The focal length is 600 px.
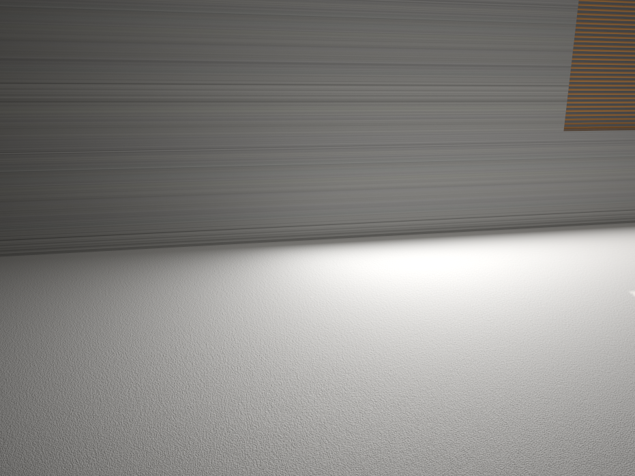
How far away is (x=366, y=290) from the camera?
10.00 ft

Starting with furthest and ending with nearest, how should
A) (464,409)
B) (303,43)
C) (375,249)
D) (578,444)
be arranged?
(375,249) → (303,43) → (464,409) → (578,444)

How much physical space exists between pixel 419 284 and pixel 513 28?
1771mm

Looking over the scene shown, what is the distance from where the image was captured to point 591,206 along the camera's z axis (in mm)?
4203

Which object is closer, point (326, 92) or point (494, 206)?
point (326, 92)

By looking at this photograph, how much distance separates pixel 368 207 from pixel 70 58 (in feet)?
6.35

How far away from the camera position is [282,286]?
3.07 metres

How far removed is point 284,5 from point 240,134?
776mm

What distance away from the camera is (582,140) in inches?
159

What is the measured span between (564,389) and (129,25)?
2717mm

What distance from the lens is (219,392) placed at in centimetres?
216

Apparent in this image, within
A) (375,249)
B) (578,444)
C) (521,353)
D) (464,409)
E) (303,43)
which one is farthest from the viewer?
(375,249)

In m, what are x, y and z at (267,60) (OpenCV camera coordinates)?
(-0.29, -1.02, 3.40)

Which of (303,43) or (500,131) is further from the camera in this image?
(500,131)

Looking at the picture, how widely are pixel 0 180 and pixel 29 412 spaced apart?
5.66ft

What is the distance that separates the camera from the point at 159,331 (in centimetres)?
258

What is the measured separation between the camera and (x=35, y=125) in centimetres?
322

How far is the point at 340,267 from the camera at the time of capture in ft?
11.0

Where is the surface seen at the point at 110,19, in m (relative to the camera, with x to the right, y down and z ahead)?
(-1.11, -1.17, 3.14)

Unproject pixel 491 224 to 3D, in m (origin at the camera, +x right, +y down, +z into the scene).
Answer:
(1.17, -0.10, 4.06)

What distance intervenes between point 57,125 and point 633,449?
3015 millimetres

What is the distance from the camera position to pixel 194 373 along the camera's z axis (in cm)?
227

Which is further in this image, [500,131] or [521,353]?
[500,131]
